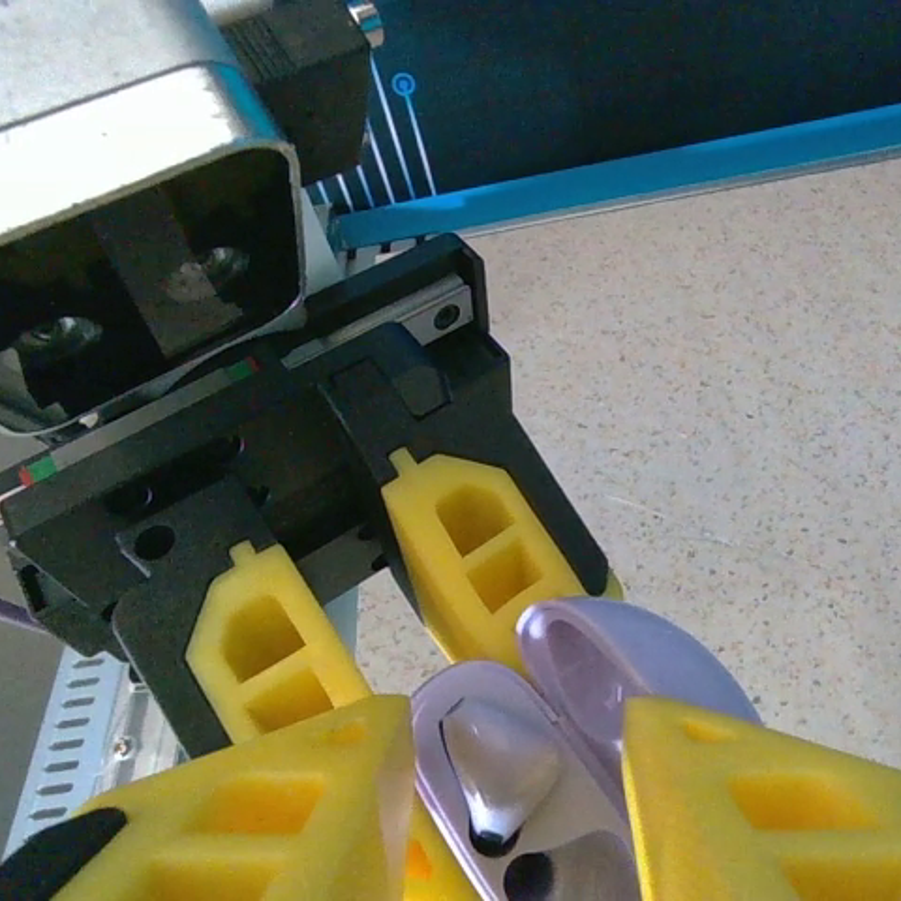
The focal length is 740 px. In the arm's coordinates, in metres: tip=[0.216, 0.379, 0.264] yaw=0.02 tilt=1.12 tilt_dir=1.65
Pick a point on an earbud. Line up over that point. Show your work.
Earbud: pixel (498, 761)
Where the gripper would land: (524, 739)
Gap right in the image ~ -0.003 m
Gap up in the image ~ -0.003 m
Image right, in the arm's axes = (cos(yaw), sin(yaw)) = (cos(0.02), sin(0.02)) = (1.000, 0.020)
Image up, in the arm's axes = (-sin(yaw), cos(yaw)) = (-0.020, 1.000)
Move = gap right * image right + gap up * image up = -0.003 * (1.000, 0.020) + (-0.003) * (-0.020, 1.000) = (-0.003, -0.003) m
New position = tip + move = (0.216, 0.379) + (-0.003, -0.003) = (0.213, 0.376) m
Length of the move = sqrt((-0.003)**2 + (-0.003)**2) = 0.004 m
Lined up to begin with (within 0.02 m)? 0.004 < 0.02, so yes
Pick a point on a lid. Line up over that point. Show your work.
Lid: pixel (629, 657)
Where the gripper would land: (524, 739)
Gap right in the image ~ 0.014 m
Gap up in the image ~ 0.006 m
Image right, in the arm's axes = (cos(yaw), sin(yaw)) = (cos(0.02), sin(0.02)) = (1.000, 0.020)
Image up, in the arm's axes = (-sin(yaw), cos(yaw)) = (-0.020, 1.000)
Move = gap right * image right + gap up * image up = 0.014 * (1.000, 0.020) + 0.006 * (-0.020, 1.000) = (0.014, 0.006) m
New position = tip + move = (0.216, 0.379) + (0.014, 0.006) = (0.230, 0.385) m
Length of the move = sqrt(0.014**2 + 0.006**2) = 0.015 m
Lined up to begin with (within 0.02 m)? 0.015 < 0.02, so yes
